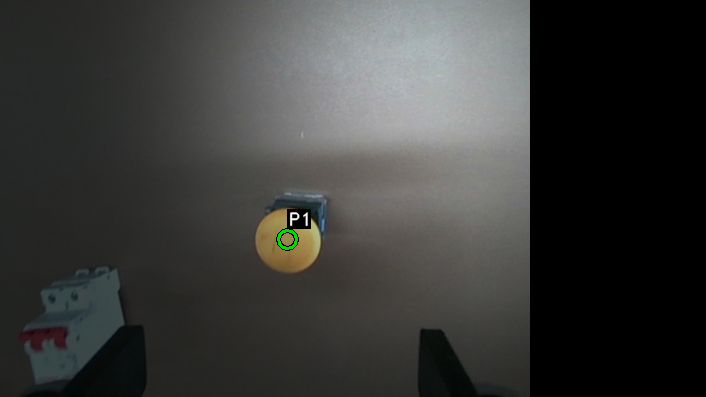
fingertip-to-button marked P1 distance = 115 mm
